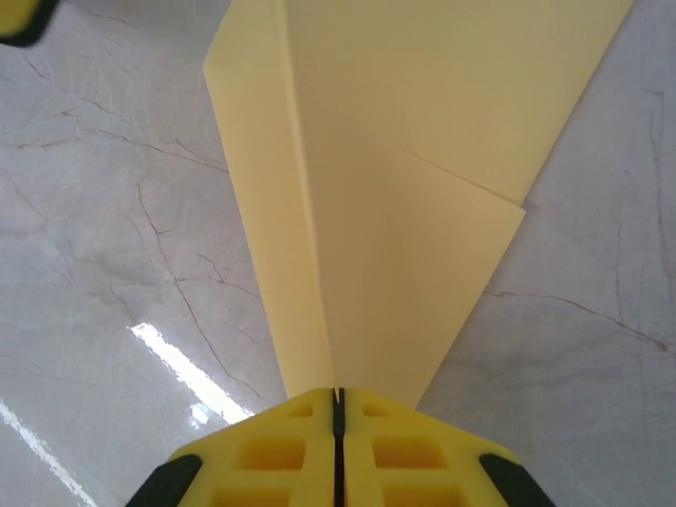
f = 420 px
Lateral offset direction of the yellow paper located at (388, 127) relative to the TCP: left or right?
right
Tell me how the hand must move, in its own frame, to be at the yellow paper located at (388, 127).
right 1.2 cm, up 5.5 cm, forward 4.1 cm
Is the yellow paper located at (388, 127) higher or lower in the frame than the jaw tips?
higher
